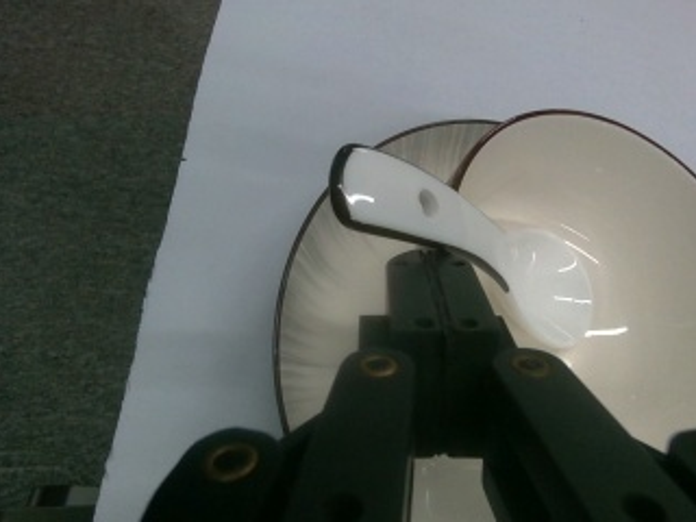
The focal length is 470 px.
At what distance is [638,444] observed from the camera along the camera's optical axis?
0.175ft

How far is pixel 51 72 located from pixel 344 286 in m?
0.967

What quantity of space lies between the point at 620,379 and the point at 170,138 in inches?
35.15

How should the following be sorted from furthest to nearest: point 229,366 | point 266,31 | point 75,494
point 75,494
point 266,31
point 229,366

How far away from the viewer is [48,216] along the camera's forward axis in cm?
81.3

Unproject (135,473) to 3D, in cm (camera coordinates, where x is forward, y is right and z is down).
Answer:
(14.8, -6.5, 6.5)

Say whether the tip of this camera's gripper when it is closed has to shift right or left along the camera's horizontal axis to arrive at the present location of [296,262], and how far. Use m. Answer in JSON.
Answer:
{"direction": "left", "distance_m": 0.032}

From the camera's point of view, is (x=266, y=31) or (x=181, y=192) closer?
(x=181, y=192)

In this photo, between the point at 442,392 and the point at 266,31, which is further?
the point at 266,31

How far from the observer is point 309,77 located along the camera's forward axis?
0.215 metres

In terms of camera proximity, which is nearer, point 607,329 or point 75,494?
point 607,329

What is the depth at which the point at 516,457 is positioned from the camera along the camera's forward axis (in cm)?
6.2

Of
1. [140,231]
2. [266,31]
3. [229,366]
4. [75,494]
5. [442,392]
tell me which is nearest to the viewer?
[442,392]

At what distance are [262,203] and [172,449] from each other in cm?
9.2

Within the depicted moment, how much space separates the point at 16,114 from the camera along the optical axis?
854 millimetres

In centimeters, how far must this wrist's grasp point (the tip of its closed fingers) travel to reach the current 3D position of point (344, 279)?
5.9

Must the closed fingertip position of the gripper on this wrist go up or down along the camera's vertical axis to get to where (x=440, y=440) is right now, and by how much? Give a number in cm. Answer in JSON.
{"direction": "down", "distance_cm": 2.3}

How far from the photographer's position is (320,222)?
15.3cm

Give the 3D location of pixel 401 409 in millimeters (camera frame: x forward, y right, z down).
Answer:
(62, 7, 20)

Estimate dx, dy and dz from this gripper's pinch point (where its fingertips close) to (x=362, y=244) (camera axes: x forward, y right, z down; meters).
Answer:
(0.062, -0.012, -0.013)

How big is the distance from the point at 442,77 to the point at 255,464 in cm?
22.3

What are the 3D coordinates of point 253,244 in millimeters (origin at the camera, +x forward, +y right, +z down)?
(182, -35, -6)

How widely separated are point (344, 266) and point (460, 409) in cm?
9.6

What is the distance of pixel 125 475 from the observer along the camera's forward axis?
14.7 cm

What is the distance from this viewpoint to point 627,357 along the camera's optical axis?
17.2 centimetres

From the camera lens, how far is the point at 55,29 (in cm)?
92.0

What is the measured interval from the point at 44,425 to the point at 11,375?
90mm
